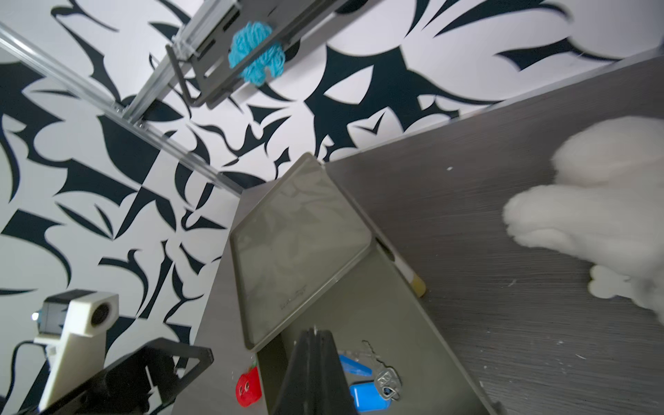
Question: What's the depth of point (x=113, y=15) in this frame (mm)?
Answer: approximately 462 millimetres

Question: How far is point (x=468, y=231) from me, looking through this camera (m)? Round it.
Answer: approximately 0.39 metres

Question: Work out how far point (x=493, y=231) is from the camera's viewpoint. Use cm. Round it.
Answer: approximately 36 centimetres

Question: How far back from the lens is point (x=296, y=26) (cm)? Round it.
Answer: approximately 33 centimetres

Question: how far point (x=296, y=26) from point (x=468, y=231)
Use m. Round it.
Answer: approximately 0.40 metres

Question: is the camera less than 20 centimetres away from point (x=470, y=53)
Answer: no

